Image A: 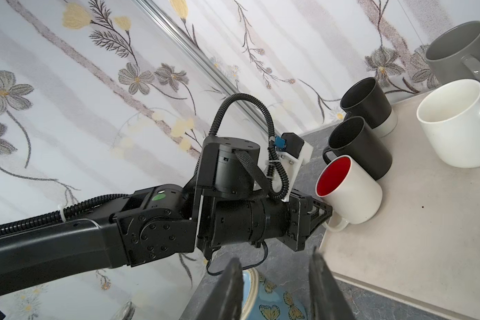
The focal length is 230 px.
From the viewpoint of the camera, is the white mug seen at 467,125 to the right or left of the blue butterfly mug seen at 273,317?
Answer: Right
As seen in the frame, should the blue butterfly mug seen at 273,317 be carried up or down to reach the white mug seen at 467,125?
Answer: Up
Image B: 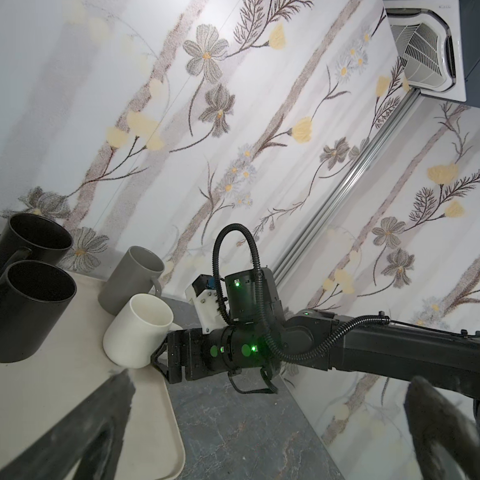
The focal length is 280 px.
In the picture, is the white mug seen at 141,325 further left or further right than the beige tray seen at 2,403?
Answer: Right
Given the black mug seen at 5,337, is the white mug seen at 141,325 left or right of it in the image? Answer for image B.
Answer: Right
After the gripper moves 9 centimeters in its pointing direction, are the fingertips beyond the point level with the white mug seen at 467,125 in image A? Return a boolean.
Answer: False
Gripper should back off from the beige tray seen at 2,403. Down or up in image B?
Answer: Up
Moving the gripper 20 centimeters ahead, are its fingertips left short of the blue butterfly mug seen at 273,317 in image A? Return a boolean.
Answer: False
